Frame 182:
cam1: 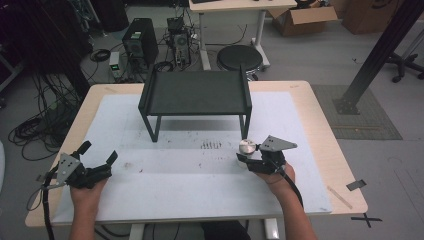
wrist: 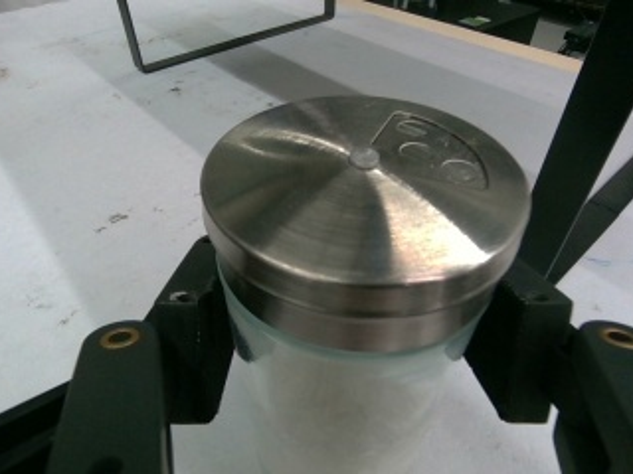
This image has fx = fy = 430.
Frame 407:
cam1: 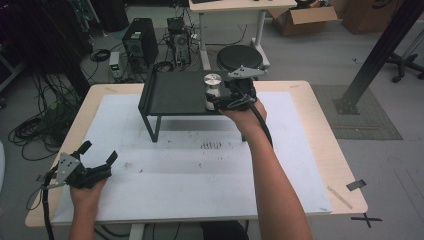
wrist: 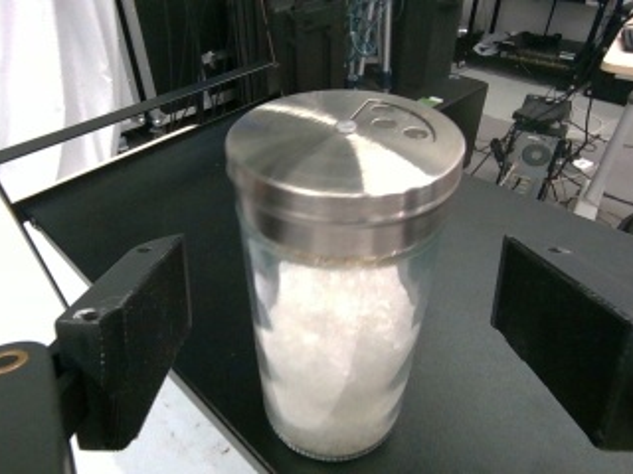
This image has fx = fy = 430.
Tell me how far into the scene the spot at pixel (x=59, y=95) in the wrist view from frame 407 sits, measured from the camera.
About 147.2 cm.
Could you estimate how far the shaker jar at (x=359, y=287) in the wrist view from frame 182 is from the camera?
It's about 4.5 cm away.
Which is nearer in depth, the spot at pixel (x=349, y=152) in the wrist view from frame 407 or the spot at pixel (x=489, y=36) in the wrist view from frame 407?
The closer one is the spot at pixel (x=349, y=152) in the wrist view from frame 407.
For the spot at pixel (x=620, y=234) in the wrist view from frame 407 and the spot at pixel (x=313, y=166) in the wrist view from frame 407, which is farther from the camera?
The spot at pixel (x=620, y=234) in the wrist view from frame 407, by depth.
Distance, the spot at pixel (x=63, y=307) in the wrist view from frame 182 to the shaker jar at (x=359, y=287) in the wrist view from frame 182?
About 16.5 cm, straight-line.
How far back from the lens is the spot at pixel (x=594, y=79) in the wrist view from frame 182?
Close to 11.0 cm.
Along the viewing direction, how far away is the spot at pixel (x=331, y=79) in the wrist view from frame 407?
The camera is 199.7 cm from the spot at pixel (x=331, y=79) in the wrist view from frame 407.
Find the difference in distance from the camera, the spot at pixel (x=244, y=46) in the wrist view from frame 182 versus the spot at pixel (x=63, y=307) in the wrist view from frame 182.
Approximately 20.8 cm.
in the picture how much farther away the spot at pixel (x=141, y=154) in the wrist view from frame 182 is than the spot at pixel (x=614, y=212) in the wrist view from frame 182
3.3 cm, approximately.
